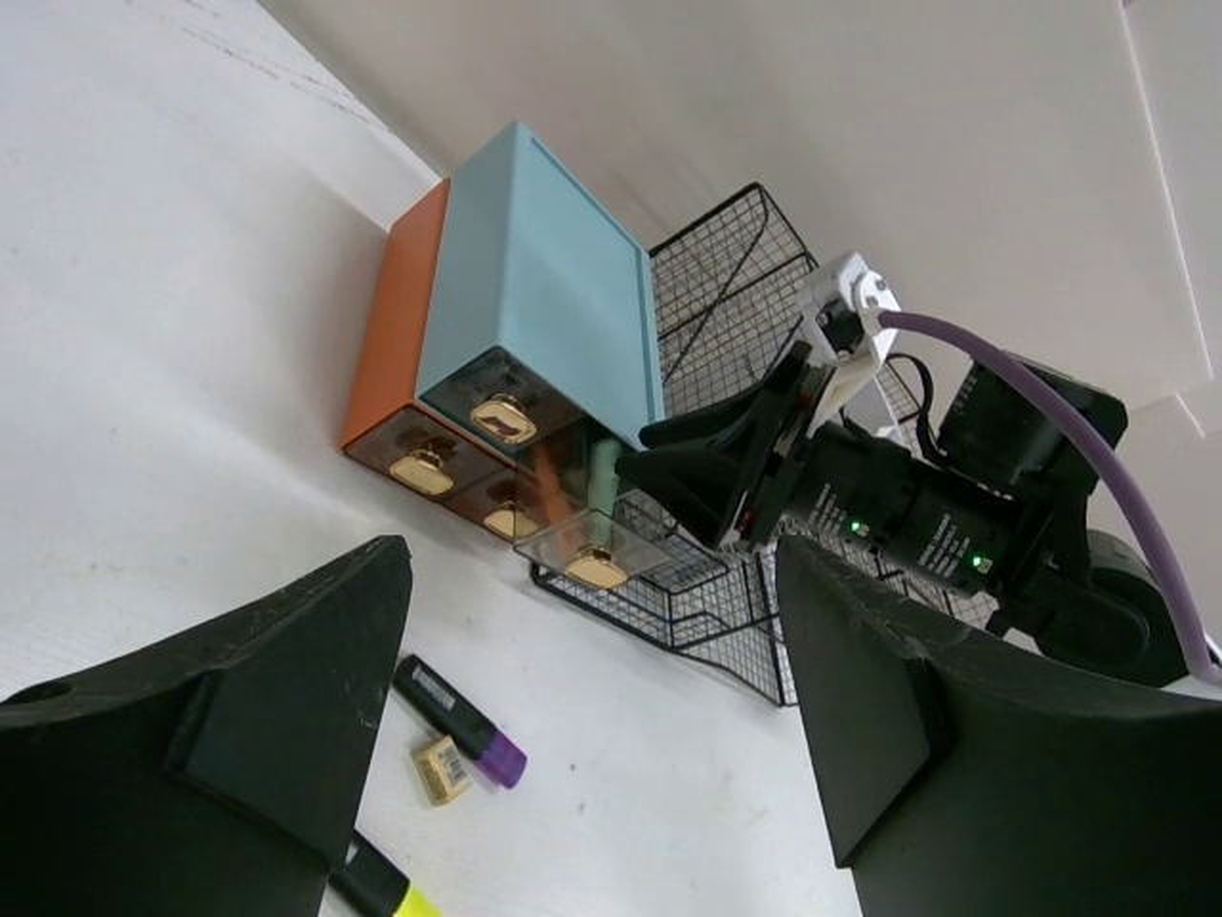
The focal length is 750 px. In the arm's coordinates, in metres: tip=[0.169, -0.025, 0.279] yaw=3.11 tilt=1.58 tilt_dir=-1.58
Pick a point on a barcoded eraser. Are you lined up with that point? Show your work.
Barcoded eraser: at (440, 763)
Spot straight below the gripper: (36, 810)
Gap right in the image ≈ 0.179 m
Gap up in the image ≈ 0.063 m
Image right, in the arm's axes = (cos(yaw), sin(yaw)) = (cos(3.11), sin(3.11)) = (-1.000, 0.032)
Image up, in the arm's axes = (-sin(yaw), cos(yaw)) = (-0.032, -1.000)
Move = gap right × image right + gap up × image up = 0.179 × (-1.000, 0.032) + 0.063 × (-0.032, -1.000) = (-0.181, -0.057) m
Target = tip + move = (0.169, -0.025) + (-0.181, -0.057) = (-0.012, -0.082) m
Length of the move = √((-0.181)² + (-0.057)²) = 0.190 m
Lined up (within 0.02 m)? 0.190 ≥ 0.02, so no
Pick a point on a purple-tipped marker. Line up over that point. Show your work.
Purple-tipped marker: at (447, 711)
Spot straight below the gripper: (36, 810)
Gap right in the image ≈ 0.178 m
Gap up in the image ≈ 0.093 m
Image right, in the arm's axes = (cos(yaw), sin(yaw)) = (cos(3.11), sin(3.11)) = (-1.000, 0.032)
Image up, in the arm's axes = (-sin(yaw), cos(yaw)) = (-0.032, -1.000)
Move = gap right × image right + gap up × image up = 0.178 × (-1.000, 0.032) + 0.093 × (-0.032, -1.000) = (-0.181, -0.087) m
Target = tip + move = (0.169, -0.025) + (-0.181, -0.087) = (-0.012, -0.112) m
Length of the move = √((-0.181)² + (-0.087)²) = 0.201 m
Lined up before moving (within 0.02 m)? 0.201 ≥ 0.02, so no
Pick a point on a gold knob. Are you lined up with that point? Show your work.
Gold knob: at (417, 469)
Spot straight below the gripper: (36, 810)
Gap right in the image ≈ 0.102 m
Gap up in the image ≈ 0.214 m
Image right, in the arm's axes = (cos(yaw), sin(yaw)) = (cos(3.11), sin(3.11)) = (-1.000, 0.032)
Image up, in the arm's axes = (-sin(yaw), cos(yaw)) = (-0.032, -1.000)
Move = gap right × image right + gap up × image up = 0.102 × (-1.000, 0.032) + 0.214 × (-0.032, -1.000) = (-0.109, -0.211) m
Target = tip + move = (0.169, -0.025) + (-0.109, -0.211) = (0.060, -0.236) m
Length of the move = √((-0.109)² + (-0.211)²) = 0.237 m
Lined up (within 0.02 m)? 0.237 ≥ 0.02, so no
